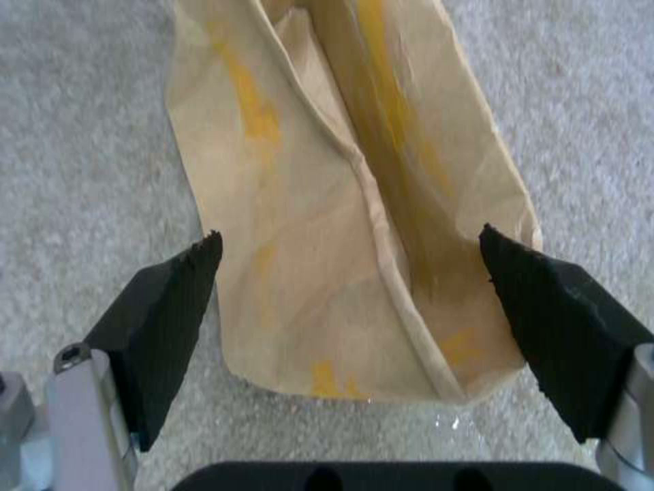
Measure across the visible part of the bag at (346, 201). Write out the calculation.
Real size ≈ 14.0 cm
Opposite edges: (196, 201), (530, 201)
Size in the image = 530 − 196 = 334 px
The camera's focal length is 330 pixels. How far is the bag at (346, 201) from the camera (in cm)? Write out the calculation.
Distance = focal length × real size ÷ size in the image = 330 × 14.0 ÷ 334 = 13.8 cm
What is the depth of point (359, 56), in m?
0.15
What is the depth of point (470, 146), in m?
0.13
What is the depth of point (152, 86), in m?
0.17
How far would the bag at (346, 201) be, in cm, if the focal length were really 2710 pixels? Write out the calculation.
Distance = focal length × real size ÷ size in the image = 2710 × 14.0 ÷ 334 = 113.6 cm
